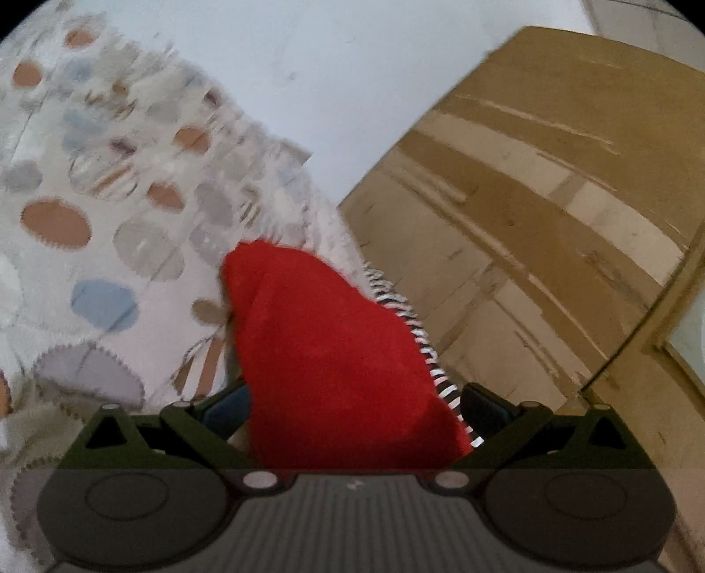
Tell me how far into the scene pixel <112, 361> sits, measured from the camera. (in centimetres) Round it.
14cm
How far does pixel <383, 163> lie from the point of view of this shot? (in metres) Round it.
1.49m
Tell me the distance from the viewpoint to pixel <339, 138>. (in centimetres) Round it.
138cm
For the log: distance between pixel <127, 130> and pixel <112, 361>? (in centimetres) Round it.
35cm
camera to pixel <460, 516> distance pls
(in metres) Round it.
0.05m
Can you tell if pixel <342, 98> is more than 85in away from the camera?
no
